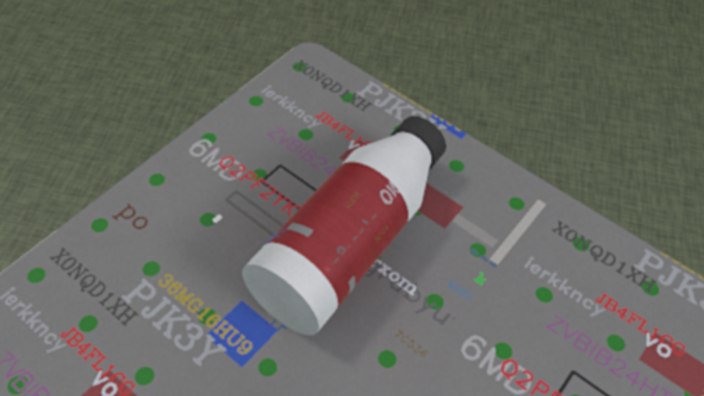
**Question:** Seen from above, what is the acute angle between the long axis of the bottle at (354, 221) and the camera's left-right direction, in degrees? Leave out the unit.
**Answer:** 55

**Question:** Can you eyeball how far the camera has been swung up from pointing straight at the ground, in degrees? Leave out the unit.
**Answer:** 36

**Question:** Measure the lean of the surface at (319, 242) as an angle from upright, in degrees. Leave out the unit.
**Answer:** 81

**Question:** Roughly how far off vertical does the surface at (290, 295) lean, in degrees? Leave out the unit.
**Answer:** 1

